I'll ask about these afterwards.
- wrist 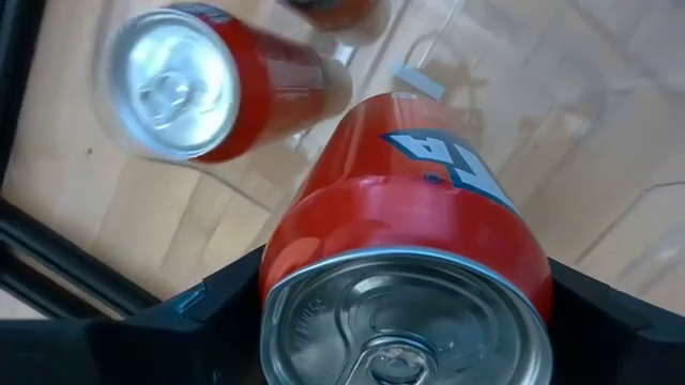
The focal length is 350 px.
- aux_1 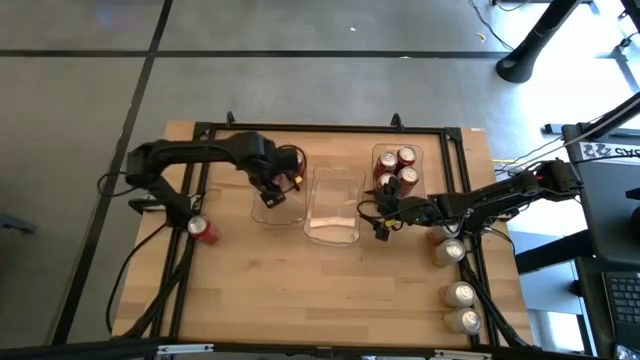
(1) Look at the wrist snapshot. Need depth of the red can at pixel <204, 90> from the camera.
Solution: 130 mm
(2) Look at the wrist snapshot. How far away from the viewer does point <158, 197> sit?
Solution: 287 mm
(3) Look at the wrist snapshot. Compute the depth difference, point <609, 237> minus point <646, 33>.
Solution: 37 mm
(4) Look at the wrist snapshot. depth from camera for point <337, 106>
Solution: 235 mm
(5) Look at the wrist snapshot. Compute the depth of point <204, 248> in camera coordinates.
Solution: 292 mm
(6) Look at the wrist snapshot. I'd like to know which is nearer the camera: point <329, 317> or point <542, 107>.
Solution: point <329, 317>
